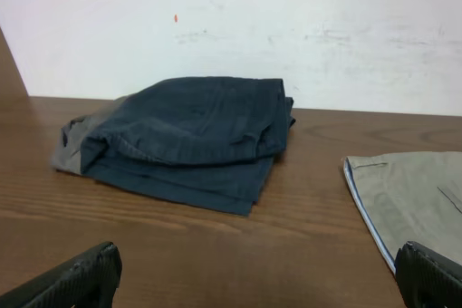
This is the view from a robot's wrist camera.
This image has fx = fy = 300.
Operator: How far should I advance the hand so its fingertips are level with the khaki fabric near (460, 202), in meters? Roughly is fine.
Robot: 0.23 meters
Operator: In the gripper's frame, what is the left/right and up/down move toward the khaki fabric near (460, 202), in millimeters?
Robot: Right by 253 millimeters; down by 143 millimeters
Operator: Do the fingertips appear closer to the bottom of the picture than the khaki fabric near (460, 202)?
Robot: Yes
